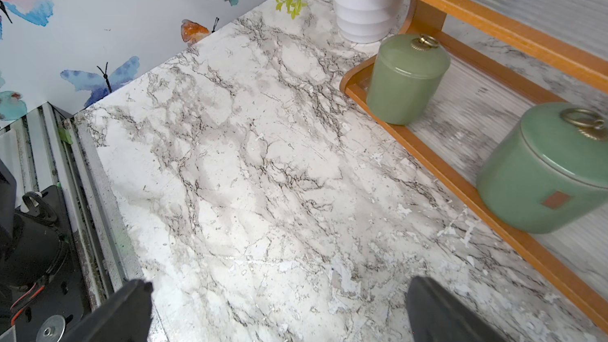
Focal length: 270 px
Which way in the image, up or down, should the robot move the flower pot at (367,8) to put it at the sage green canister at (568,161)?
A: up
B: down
B
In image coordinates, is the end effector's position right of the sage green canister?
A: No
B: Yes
A
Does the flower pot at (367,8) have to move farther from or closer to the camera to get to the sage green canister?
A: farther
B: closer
B
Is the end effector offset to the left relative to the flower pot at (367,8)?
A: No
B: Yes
B
